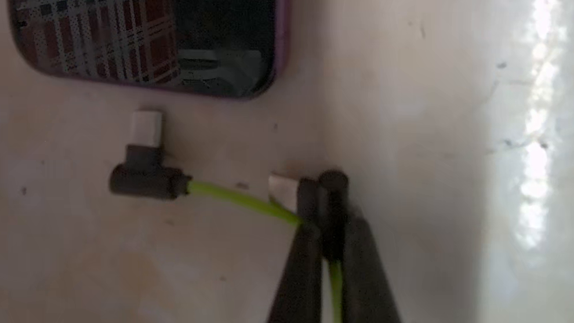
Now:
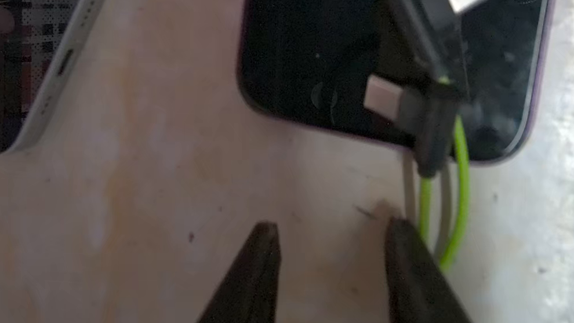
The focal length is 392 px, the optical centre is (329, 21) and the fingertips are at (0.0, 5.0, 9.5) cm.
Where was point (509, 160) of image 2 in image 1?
[276, 92]
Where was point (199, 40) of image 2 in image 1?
out of view
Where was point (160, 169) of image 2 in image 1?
out of view
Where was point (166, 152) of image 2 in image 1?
out of view
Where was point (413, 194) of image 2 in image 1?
[205, 132]
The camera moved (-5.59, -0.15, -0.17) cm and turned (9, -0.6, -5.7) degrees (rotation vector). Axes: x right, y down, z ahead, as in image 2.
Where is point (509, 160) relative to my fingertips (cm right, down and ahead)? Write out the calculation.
Match in image 1: (276, 92)
Lens distortion: small
With the camera's turn undone = (276, 92) rotated by (-9, 0.6, 5.7) degrees = (268, 152)
Parallax in x = 268 - 509 = -241 px
Pixels from centre = 268 - 329 = -61 px
Depth = (focal length · move right - pixels from centre · move ahead) / parallax = (392 · (-5.59) - (-61) · (-0.17)) / (-241) = (-2191.28 - 10.37) / (-241) = -2201.65 / (-241) = 9.1 cm
Right of the camera ≈ 4.2 cm
Down from the camera ≈ 3.0 cm
From the fingertips = (right, down, depth) - fingertips = (4.2, 3.0, 9.1) - (0.0, 5.0, 9.5) = (4.2, -2.0, -0.4) cm
Between the fingers? no
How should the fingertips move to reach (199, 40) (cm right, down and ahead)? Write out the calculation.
Match in image 1: out of view, so can't triangulate
Estimated depth ≈ 11.0 cm
Right of the camera = (x - centre x) · depth / focal length = (199 - 329) · 11.0 / 392 = -3.6 cm
Down from the camera = (y - centre y) · depth / focal length = (40 - 21) · 11.0 / 392 = 0.5 cm
From the fingertips = (right, down, depth) - fingertips = (-3.6, 0.5, 11.0) - (0.0, 5.0, 9.5) = (-3.6, -4.5, 1.5) cm
Between the fingers? no
